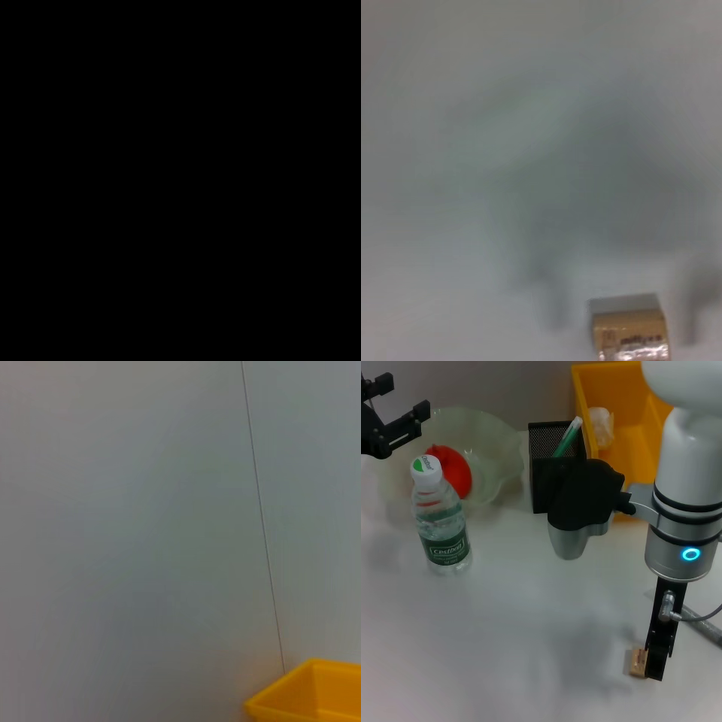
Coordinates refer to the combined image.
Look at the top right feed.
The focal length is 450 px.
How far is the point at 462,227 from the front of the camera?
8.39 inches

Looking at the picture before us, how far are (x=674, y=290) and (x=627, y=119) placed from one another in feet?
0.259

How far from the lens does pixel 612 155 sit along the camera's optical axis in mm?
202

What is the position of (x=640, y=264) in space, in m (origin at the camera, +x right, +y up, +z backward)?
(0.044, -0.038, -0.206)

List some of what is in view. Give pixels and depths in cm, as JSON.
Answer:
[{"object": "tan eraser", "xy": [629, 329], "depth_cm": 19.8}]

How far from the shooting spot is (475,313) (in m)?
0.217

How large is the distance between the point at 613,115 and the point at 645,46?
0.031 metres

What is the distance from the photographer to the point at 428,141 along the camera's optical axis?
210mm

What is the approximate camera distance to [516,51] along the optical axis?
0.202 meters

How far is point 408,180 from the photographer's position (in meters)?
0.214

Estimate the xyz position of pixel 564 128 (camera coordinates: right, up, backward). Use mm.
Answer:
(10, 23, -203)

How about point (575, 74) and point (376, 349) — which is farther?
point (376, 349)

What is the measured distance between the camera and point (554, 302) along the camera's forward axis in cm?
21.2

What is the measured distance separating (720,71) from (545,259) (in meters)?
0.111

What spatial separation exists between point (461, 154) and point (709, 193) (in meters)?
0.111

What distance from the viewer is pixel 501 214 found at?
0.690 ft
